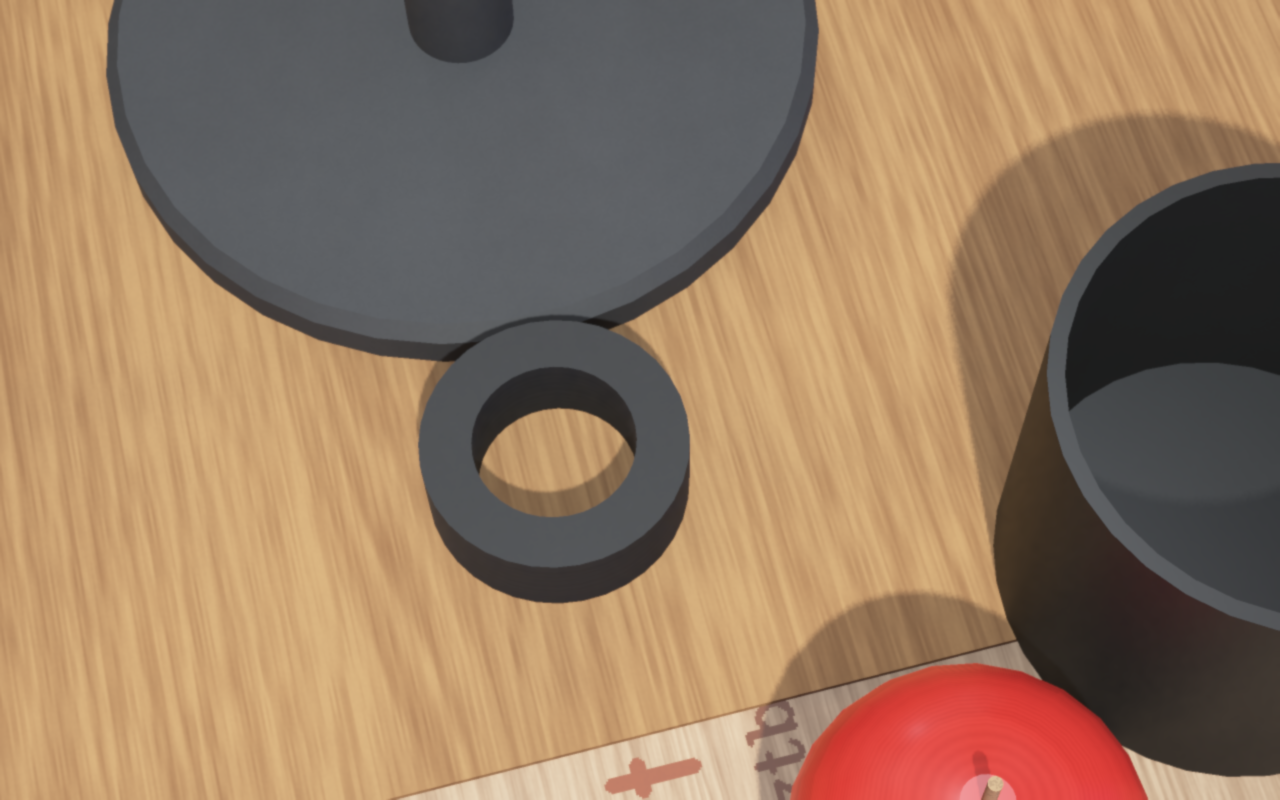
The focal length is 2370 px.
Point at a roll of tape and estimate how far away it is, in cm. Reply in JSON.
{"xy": [526, 387], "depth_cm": 46.9}
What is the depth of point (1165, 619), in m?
0.392
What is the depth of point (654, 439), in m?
0.456
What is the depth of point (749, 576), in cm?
46.4
